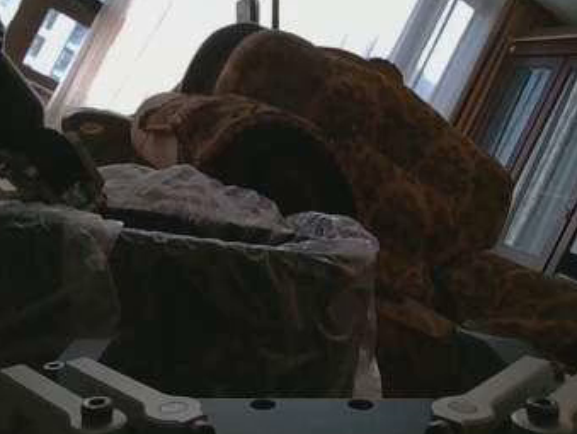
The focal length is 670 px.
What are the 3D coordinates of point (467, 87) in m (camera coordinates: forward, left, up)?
(4.083, -1.090, 0.794)

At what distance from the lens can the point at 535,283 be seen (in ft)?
5.631

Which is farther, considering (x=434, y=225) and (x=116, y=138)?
(x=116, y=138)

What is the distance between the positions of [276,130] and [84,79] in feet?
8.544

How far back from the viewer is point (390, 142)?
6.095ft

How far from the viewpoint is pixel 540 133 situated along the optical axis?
3.574 metres

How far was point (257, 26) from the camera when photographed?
6.020ft

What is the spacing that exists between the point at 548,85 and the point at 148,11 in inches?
86.07

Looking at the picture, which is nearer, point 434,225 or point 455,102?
point 434,225

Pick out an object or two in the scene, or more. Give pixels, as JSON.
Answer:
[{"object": "bin", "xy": [152, 285]}]

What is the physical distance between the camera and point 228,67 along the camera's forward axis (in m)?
1.721

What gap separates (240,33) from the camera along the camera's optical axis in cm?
185.4

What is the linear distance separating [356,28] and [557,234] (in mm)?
1583

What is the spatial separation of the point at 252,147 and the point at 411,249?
80.0 centimetres

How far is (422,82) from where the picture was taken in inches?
156.78

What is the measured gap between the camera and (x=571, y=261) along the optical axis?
3045mm

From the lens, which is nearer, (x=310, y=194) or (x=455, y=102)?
(x=310, y=194)

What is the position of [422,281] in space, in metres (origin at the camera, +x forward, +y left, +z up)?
(1.726, -0.342, -0.164)
